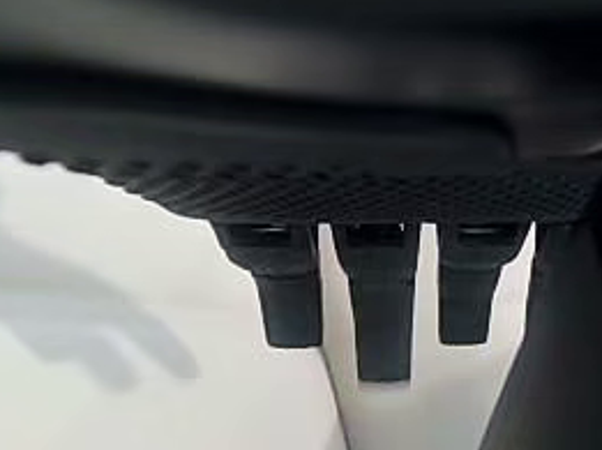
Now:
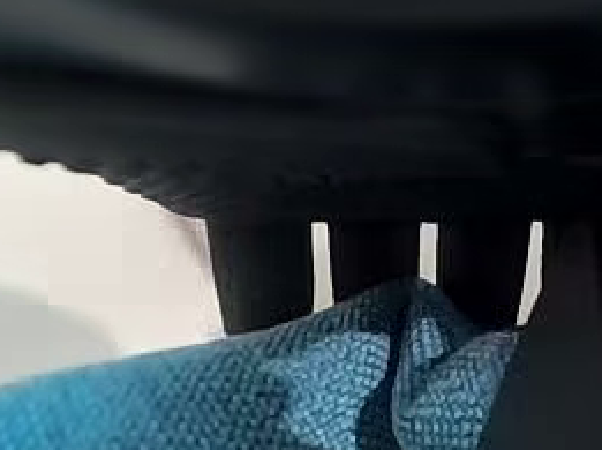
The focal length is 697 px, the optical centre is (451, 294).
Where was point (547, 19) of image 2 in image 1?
on the gripper
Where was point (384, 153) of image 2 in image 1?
on the gripper
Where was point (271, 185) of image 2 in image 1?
on the gripper
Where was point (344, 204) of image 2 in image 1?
on the gripper
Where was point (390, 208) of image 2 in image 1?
on the gripper
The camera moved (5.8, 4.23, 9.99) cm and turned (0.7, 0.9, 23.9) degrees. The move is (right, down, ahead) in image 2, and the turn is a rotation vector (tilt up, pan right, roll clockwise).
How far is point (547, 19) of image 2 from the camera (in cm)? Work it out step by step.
In image 1: it moves with the camera, so can't triangulate
Depth: about 5.3 cm
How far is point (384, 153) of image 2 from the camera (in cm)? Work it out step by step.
In image 1: it moves with the camera, so can't triangulate
Depth: about 6.8 cm
